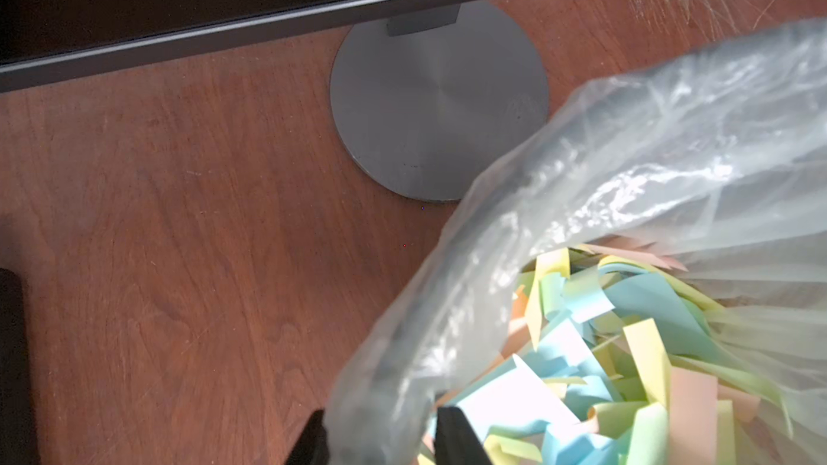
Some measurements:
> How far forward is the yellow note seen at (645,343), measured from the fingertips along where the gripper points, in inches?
2.6 inches
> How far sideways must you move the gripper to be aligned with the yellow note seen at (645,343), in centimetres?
11.2 centimetres right
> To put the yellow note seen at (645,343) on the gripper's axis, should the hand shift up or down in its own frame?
down
